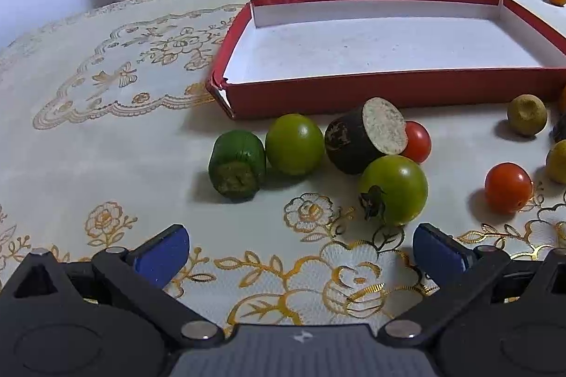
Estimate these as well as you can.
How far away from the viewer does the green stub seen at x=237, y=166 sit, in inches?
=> About 7.0 in.
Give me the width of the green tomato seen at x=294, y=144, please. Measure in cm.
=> Around 3.2 cm across.
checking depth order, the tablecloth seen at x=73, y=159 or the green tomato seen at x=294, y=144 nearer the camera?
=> Closer: the green tomato
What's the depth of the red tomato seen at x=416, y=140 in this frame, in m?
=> The depth is 0.187 m.
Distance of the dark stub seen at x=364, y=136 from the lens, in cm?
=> The camera is 16.9 cm from the dark stub seen at x=364, y=136.
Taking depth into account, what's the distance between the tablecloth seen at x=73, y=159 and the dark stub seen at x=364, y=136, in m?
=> Estimated: 0.216 m.
